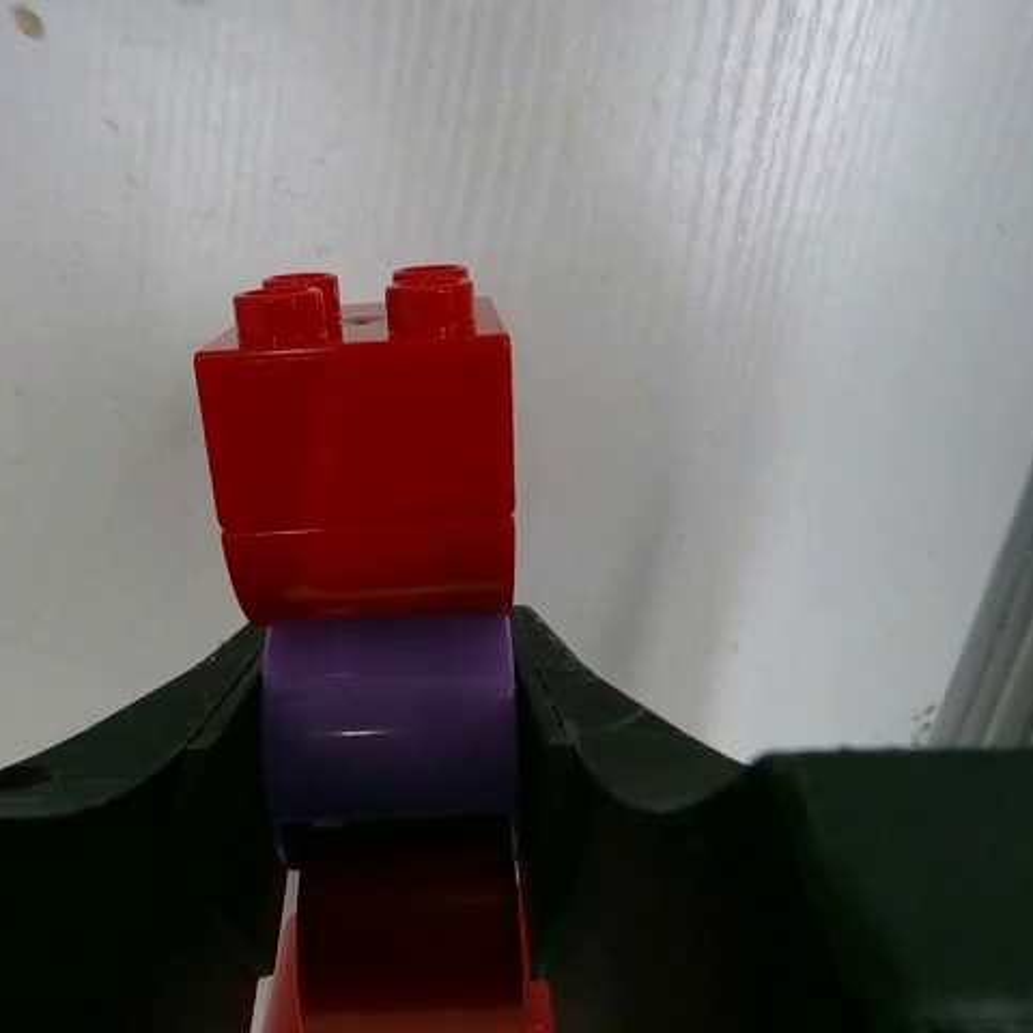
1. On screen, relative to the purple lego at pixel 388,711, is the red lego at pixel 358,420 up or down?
Up
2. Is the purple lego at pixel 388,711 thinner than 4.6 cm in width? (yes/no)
Yes
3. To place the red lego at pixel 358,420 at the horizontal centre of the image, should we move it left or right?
Right
